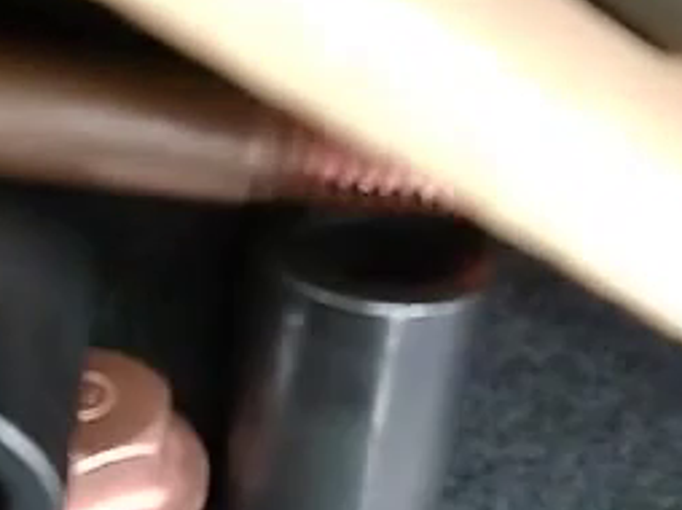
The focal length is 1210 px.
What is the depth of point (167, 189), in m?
0.094
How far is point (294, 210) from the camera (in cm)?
9.8
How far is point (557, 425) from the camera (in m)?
0.098
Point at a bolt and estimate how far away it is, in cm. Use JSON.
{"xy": [124, 479], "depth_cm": 10.0}
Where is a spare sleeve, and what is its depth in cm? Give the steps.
Location: (355, 463)
Opposite edges: (237, 409), (451, 448)
Size in pixels = √((451 - 237)² + (448 - 409)²) = 218 px
Actual size ≈ 1.8 cm
Distance from the camera = focal length · actual size / size in pixels = 1210 · 1.8 / 218 = 10.0 cm
